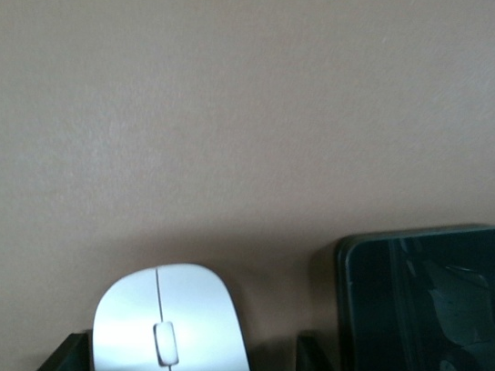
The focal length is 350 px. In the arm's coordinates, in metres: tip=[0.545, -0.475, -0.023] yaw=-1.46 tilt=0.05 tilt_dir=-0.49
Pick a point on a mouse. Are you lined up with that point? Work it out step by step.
Mouse: at (171, 365)
Where the gripper would land: (193, 343)
Offset right in the picture ≈ -0.006 m
Offset up in the picture ≈ 0.008 m (as if seen from straight overhead; perspective puts the point's pixel below the landing spot)
Picture right, in the arm's axes = (cos(yaw), sin(yaw)) = (cos(-1.46), sin(-1.46)) = (0.111, -0.994)
Picture up, in the arm's axes = (-sin(yaw), cos(yaw)) = (0.994, 0.111)
Move = offset right × picture right + offset up × picture up = -0.006 × (0.111, -0.994) + 0.008 × (0.994, 0.111) = (0.007, 0.007) m
Target = tip + move = (0.545, -0.475) + (0.007, 0.007) = (0.552, -0.468) m
Length of the move = √(0.007² + 0.007²) = 0.010 m
Lined up (within 0.02 m)? 0.010 < 0.02, so yes
